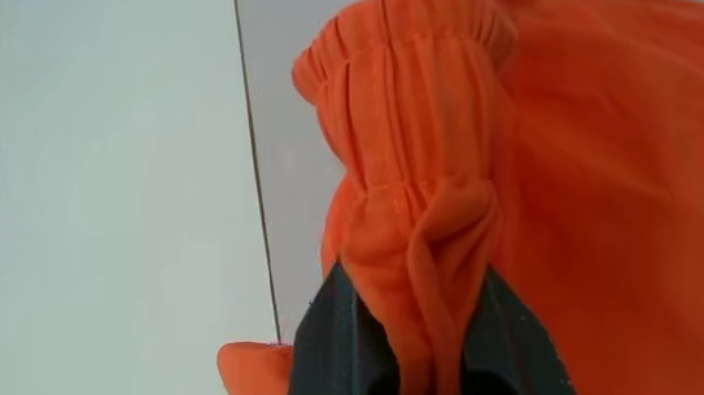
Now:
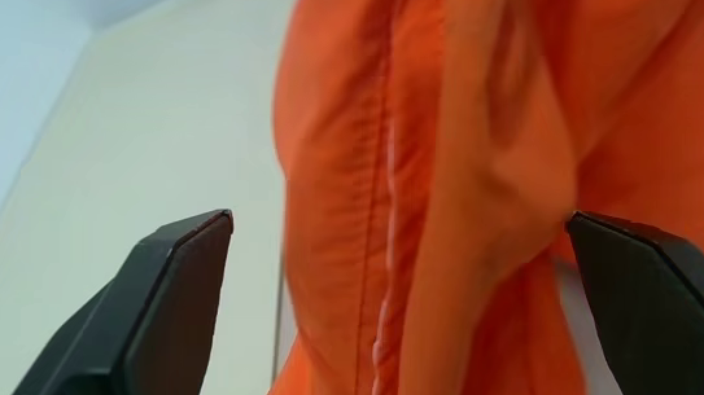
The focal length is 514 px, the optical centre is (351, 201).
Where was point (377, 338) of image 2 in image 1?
moved
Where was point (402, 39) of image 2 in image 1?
moved
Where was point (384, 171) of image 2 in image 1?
moved
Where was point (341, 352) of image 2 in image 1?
moved
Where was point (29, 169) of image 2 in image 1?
out of view
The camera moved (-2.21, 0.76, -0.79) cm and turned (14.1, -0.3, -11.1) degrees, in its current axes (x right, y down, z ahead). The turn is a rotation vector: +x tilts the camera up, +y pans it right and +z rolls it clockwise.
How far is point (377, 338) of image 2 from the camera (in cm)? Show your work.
In image 1: it moved, so can't triangulate
Depth by eye ≈ 11.3 cm
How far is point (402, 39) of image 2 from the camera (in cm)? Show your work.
In image 1: it moved, so can't triangulate
Depth by eye ≈ 9.5 cm
